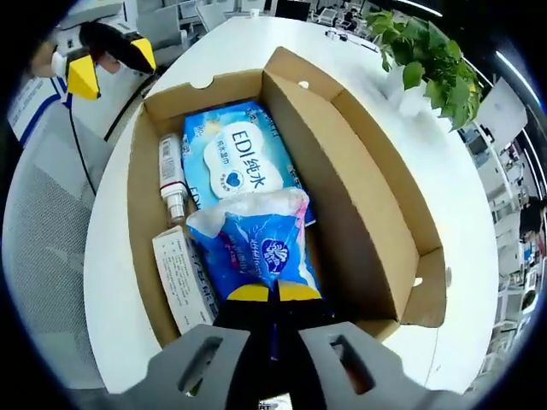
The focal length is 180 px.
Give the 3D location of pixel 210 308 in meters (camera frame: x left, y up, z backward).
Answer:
(0.045, -0.076, -0.105)

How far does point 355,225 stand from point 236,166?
0.425 ft

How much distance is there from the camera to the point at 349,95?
0.792ft

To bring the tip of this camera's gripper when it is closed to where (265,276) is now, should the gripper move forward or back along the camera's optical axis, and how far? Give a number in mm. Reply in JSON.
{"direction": "back", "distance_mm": 30}

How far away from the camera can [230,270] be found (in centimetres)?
11.2

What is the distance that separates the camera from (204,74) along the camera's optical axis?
0.314 m

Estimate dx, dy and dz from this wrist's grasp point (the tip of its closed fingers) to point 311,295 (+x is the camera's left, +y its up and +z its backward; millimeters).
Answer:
(-8, 5, 43)

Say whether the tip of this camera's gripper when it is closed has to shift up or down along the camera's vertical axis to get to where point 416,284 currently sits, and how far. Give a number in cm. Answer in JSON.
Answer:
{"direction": "down", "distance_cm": 2.9}

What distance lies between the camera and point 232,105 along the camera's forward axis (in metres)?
0.206

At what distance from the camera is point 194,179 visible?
18.2cm

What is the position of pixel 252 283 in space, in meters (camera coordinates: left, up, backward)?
(0.014, -0.052, -0.106)

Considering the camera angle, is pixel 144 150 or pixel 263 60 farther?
pixel 263 60

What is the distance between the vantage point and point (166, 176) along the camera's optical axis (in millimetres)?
170

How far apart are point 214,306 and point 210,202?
0.101 metres

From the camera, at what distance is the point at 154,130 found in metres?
0.177

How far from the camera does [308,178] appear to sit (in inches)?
6.61

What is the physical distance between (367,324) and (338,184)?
11.4 cm

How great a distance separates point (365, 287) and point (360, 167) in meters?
0.115

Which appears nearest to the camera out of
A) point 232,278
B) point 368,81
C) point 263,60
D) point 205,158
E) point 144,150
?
point 232,278

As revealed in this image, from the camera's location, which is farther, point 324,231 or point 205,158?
point 205,158

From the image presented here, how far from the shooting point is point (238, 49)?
1.310 ft

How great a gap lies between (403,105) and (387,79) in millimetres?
91

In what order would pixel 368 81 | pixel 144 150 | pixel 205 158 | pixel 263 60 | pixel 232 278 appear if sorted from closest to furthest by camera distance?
pixel 232 278, pixel 144 150, pixel 205 158, pixel 263 60, pixel 368 81

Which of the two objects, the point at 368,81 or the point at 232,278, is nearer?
the point at 232,278

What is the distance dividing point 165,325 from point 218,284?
0.052m

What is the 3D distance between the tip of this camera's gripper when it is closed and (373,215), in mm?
82

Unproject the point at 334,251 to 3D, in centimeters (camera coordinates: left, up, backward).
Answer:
(-5.5, -4.6, -15.5)
